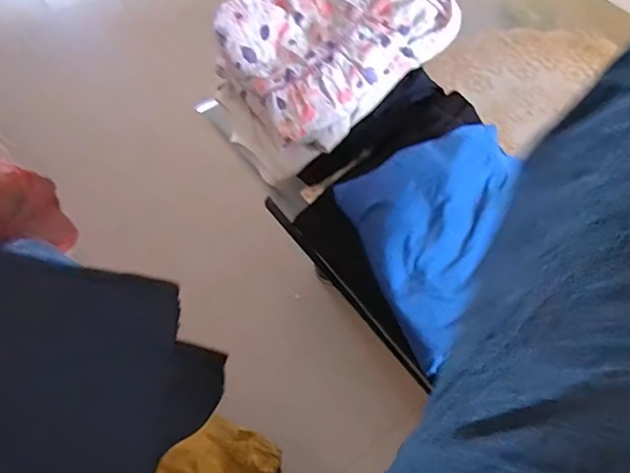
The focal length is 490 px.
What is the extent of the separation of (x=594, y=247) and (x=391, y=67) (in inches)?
18.21

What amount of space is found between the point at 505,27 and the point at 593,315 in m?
0.832

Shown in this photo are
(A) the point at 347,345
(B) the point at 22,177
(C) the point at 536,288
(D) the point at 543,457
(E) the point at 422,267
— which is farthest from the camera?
(A) the point at 347,345

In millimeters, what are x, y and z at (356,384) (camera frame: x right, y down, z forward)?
(100, 348, 1116)

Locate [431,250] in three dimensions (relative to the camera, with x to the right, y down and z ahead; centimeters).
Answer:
(14.3, 1.7, 58.2)

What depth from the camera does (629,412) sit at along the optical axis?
0.732 feet

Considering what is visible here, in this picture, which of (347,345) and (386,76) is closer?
(386,76)

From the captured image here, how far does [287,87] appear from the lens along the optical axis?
679 mm

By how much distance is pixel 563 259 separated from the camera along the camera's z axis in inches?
11.67

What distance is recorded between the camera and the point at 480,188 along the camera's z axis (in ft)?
1.986

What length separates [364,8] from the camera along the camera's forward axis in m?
0.667

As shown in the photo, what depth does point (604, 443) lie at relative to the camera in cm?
22.7

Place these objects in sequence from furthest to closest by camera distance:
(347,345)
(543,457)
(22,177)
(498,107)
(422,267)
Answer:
(347,345)
(22,177)
(498,107)
(422,267)
(543,457)

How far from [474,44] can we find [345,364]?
73.5cm

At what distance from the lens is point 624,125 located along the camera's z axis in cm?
29.8

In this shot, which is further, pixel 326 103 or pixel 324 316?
pixel 324 316

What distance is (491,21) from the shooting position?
949 millimetres

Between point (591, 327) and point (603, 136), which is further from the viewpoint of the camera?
point (603, 136)

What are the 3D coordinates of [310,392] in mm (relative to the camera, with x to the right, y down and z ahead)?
(-10, 371, 1140)

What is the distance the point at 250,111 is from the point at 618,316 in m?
0.587

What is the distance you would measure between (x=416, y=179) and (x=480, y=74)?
1.182ft

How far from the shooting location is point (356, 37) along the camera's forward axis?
66.5cm

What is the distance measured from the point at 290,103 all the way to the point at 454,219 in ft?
0.871
